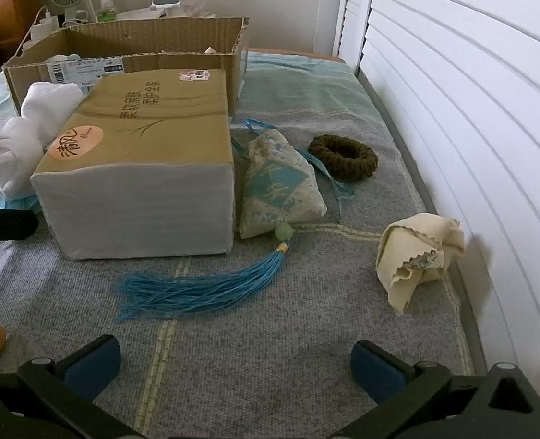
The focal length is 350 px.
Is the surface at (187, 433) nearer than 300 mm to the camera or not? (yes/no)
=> Yes
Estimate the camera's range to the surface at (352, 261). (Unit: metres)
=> 0.193
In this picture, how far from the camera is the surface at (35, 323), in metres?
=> 0.145
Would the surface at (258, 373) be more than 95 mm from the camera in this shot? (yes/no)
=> Yes
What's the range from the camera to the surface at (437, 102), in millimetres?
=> 263
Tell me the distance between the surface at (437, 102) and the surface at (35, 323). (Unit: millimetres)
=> 319
